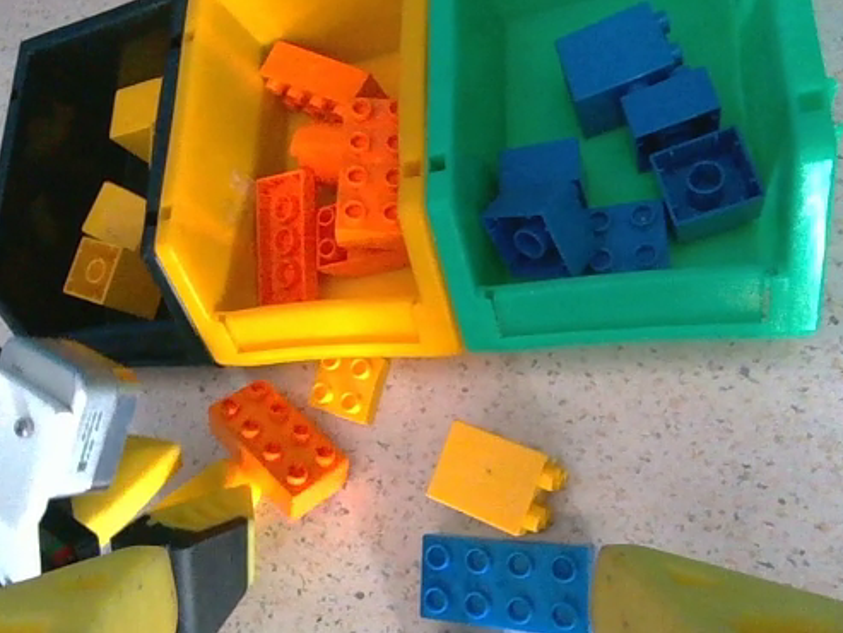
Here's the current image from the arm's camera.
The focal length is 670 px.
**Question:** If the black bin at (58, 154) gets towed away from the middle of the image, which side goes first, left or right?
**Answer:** left

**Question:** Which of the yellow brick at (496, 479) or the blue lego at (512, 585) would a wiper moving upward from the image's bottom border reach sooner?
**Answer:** the blue lego

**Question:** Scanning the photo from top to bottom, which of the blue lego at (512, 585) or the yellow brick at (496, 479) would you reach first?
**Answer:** the yellow brick

